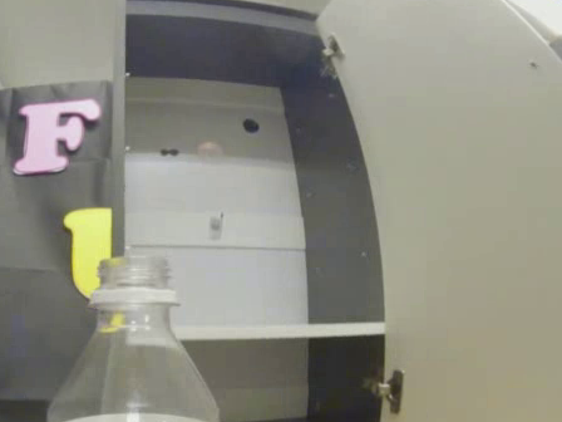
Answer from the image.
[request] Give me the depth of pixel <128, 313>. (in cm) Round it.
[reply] 11 cm
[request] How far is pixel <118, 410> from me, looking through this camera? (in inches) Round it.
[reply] 4 in
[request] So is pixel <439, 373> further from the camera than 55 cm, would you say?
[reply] No
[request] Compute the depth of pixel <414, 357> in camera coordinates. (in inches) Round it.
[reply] 18 in
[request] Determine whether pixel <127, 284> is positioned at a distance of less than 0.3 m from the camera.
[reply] Yes
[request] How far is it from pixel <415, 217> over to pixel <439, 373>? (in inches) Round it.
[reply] 8 in
